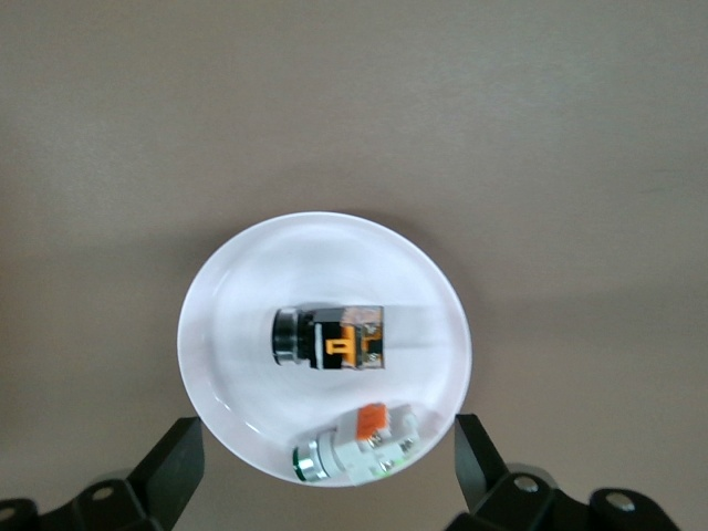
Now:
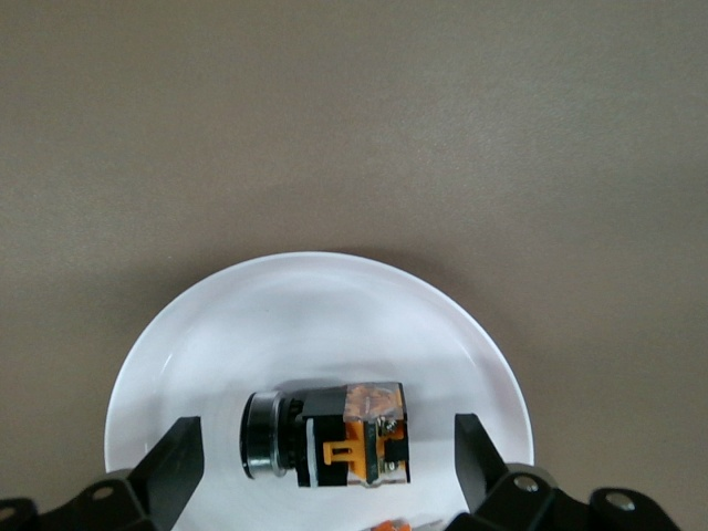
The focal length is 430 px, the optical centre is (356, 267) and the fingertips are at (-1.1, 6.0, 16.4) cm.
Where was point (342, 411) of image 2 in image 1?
[339, 320]
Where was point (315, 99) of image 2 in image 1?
[327, 98]
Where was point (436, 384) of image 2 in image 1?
[406, 307]
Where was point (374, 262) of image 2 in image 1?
[365, 221]
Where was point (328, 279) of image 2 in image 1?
[332, 231]
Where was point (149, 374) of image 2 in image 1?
[207, 294]
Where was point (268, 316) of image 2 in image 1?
[289, 257]
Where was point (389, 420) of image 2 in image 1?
[371, 327]
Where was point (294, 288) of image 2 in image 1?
[308, 237]
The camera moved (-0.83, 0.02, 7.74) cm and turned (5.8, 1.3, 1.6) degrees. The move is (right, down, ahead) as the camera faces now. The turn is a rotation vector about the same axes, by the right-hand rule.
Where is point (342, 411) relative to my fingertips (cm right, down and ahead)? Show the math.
Match in image 1: (339, 320)
Lens distortion: small
Without the rotation = (339, 320) rotated by (-5.8, -1.3, -1.6) degrees = (331, 366)
Parallax in y = 366 - 411 = -45 px
Pixels from centre = 366 - 267 = 99 px
Depth = (focal length * move down - pixels from centre * move ahead) / parallax = (430 * 0.02 - 99 * 7.74) / (-45) = (8.6 - 766.26) / (-45) = -757.66 / (-45) = 16.8 cm
Right of the camera = (x - centre x) * depth / focal length = (342 - 356) * 16.8 / 430 = -0.5 cm
Down from the camera = (y - centre y) * depth / focal length = (411 - 267) * 16.8 / 430 = 5.6 cm
Offset = (right, down, depth) - fingertips = (-0.5, 5.6, 16.8) - (-1.1, 6.0, 16.4) = (0.6, -0.4, 0.4) cm
Between the fingers? yes
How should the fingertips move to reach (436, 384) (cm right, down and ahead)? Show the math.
Match in image 1: (406, 307)
Lens distortion: small
Without the rotation = (406, 307) rotated by (-5.8, -1.3, -1.6) degrees = (399, 350)
Parallax in x = 399 - 436 = -37 px
Pixels from centre = 399 - 356 = 43 px
Depth = (focal length * move right - pixels from centre * move ahead) / parallax = (430 * (-0.83) - 43 * 7.74) / (-37) = (-356.9 - 332.82) / (-37) = -689.72 / (-37) = 18.6 cm
Right of the camera = (x - centre x) * depth / focal length = (436 - 356) * 18.6 / 430 = 3.5 cm
Down from the camera = (y - centre y) * depth / focal length = (384 - 267) * 18.6 / 430 = 5.1 cm
Offset = (right, down, depth) - fingertips = (3.5, 5.1, 18.6) - (-1.1, 6.0, 16.4) = (4.6, -0.9, 2.2) cm
Between the fingers? no
